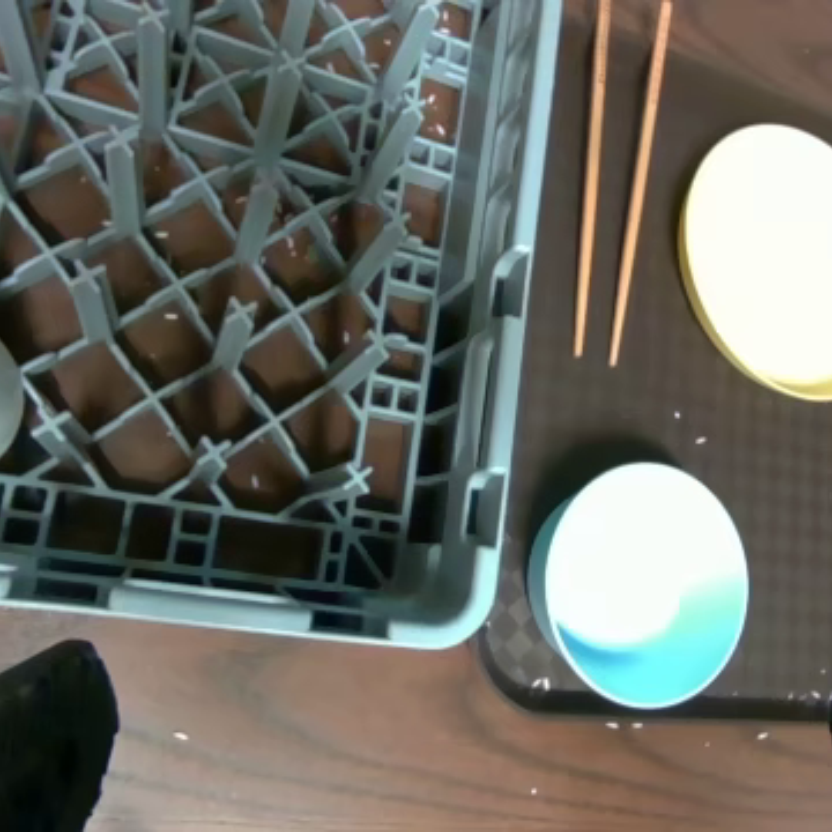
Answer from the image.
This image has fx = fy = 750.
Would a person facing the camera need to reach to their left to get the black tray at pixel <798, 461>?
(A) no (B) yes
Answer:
B
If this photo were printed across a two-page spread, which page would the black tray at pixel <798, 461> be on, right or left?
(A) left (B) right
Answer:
B
